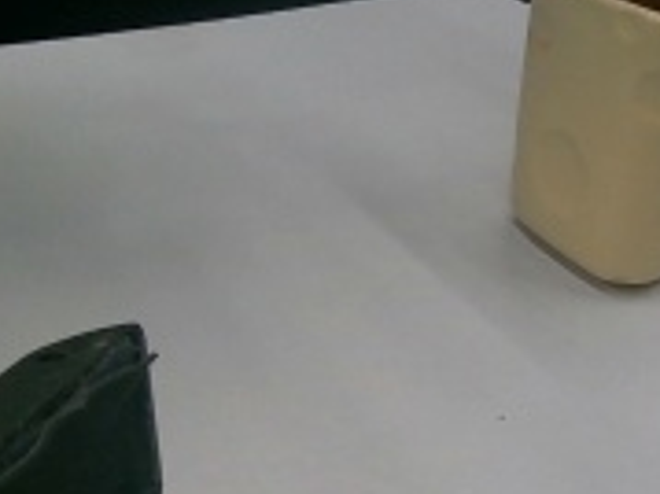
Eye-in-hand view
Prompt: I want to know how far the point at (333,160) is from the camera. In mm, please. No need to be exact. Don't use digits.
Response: Four hundred six millimetres.

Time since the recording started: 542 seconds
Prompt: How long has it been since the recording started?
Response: It has been 542 seconds since the recording started.

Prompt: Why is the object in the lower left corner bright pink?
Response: It isn't bright pink; the object in the lower left is a dark green or blackish colour.

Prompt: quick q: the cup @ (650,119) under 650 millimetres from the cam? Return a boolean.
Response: True

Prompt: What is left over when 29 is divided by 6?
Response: A remainder of 5

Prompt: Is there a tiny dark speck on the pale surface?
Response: Yes, there is a tiny dark speck on the surface toward the lower right.

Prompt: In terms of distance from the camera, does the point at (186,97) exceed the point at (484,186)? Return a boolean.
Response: True

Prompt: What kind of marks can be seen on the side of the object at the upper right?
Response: Faint, rounded dents

